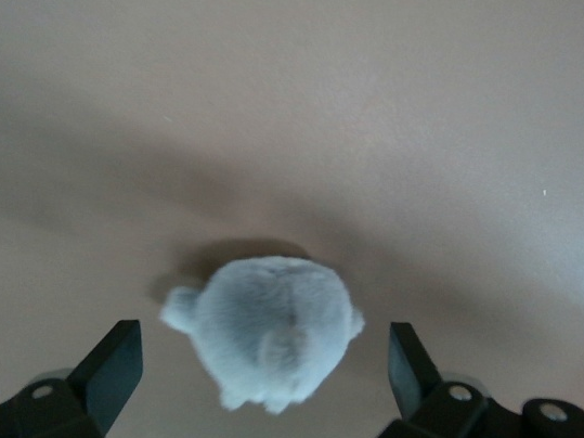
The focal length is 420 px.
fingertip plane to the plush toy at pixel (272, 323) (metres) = 0.045
